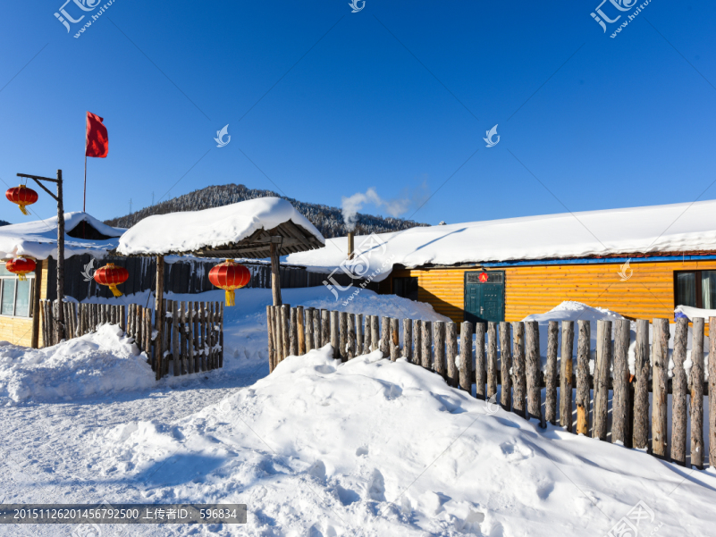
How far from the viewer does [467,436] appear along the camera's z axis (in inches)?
135

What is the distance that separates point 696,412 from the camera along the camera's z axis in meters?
3.39

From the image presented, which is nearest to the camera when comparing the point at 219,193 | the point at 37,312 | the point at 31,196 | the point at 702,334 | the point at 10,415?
the point at 702,334

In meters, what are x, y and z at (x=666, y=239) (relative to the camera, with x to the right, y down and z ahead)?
(8.66, -0.82, 11.06)

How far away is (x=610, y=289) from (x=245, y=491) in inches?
495

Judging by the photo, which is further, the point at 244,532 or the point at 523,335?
the point at 523,335

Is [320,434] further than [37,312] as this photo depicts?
No

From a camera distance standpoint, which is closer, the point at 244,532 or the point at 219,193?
the point at 244,532

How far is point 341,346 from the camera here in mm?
5668

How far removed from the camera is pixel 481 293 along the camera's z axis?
14.8 metres

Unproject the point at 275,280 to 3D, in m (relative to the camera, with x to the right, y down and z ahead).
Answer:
(-1.49, 0.21, 7.15)

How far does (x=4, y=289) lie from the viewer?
13.1 m

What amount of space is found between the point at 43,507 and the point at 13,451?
5.76 feet

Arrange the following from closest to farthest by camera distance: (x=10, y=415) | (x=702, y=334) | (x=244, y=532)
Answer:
(x=244, y=532)
(x=702, y=334)
(x=10, y=415)

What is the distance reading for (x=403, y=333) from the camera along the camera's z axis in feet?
16.6

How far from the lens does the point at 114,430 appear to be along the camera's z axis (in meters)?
4.73

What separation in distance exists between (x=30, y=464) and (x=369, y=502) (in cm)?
356

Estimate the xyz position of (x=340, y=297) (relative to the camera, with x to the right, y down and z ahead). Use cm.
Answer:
(-74, 120, 1639)

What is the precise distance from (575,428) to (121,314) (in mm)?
8886

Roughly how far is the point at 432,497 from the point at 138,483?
2.54 metres

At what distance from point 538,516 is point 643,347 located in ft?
6.24

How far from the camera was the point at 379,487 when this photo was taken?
3224mm

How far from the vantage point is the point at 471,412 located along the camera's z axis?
12.6 ft
